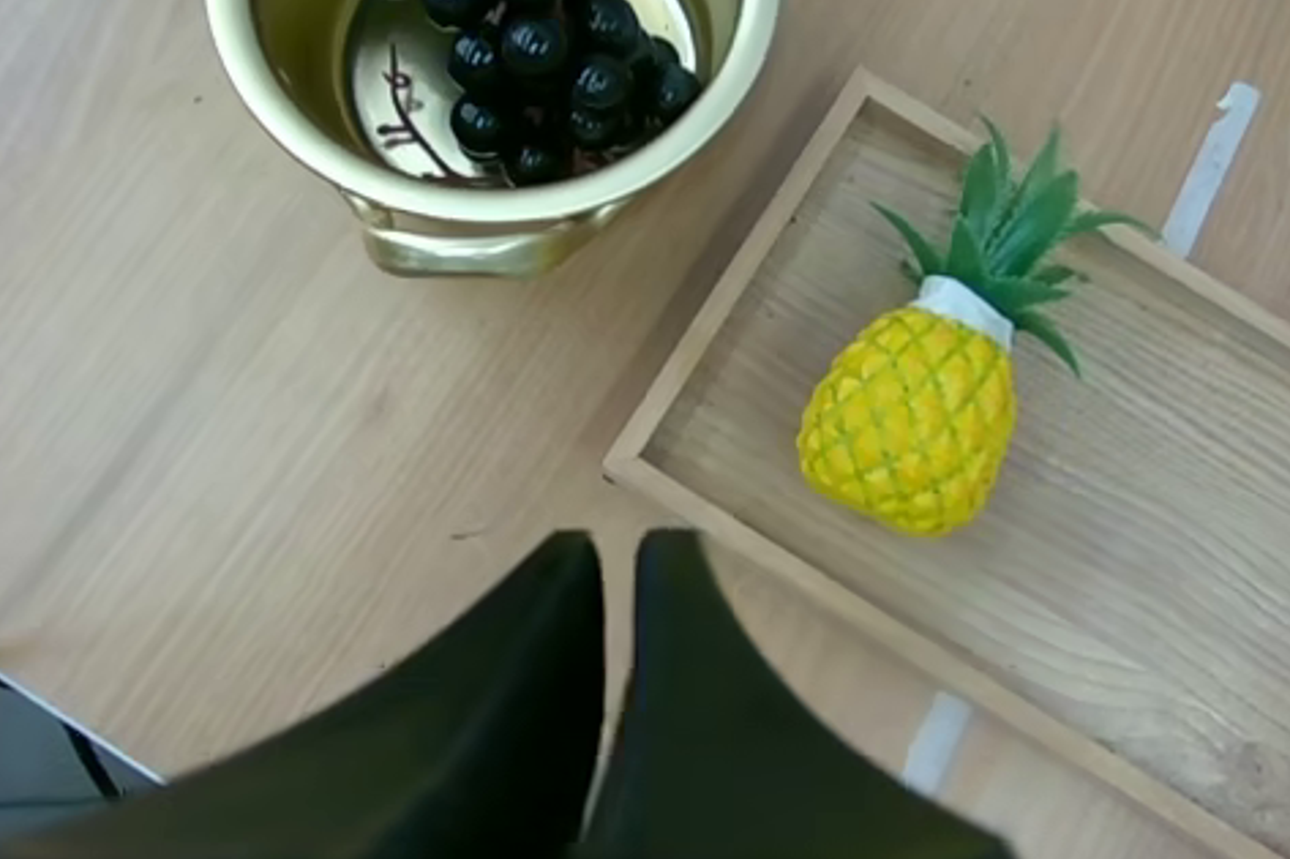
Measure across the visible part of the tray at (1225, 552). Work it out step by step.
True size ≈ 16.0 cm
Edge pixels: (978, 705), (1235, 296)
Size in pixels = √((1235 - 978)² + (705 - 296)²) = 483 px
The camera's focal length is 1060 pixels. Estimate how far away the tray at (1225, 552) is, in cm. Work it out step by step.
Depth = focal length × true size / size in pixels = 1060 × 16.0 / 483 = 35.1 cm
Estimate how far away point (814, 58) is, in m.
0.392
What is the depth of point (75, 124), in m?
0.359
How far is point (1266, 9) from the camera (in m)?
0.417
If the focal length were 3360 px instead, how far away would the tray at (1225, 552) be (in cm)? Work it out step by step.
Depth = focal length × true size / size in pixels = 3360 × 16.0 / 483 = 111.3 cm
